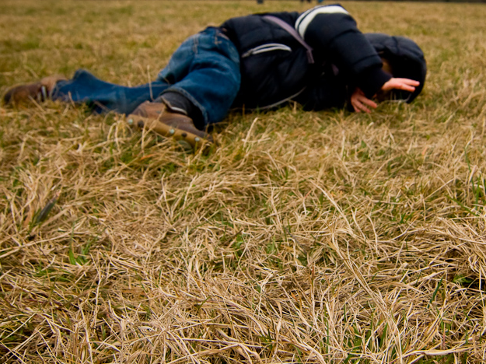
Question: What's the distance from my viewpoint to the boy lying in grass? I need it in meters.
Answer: 1.139

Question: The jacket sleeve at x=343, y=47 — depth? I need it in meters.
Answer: 1.085

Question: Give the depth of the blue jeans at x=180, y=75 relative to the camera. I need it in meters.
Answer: 1.130

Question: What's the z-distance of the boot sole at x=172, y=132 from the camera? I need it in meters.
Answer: 0.916

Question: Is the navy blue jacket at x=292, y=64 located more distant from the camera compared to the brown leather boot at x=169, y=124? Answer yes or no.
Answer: yes

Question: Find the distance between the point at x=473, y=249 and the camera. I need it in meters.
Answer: 0.641

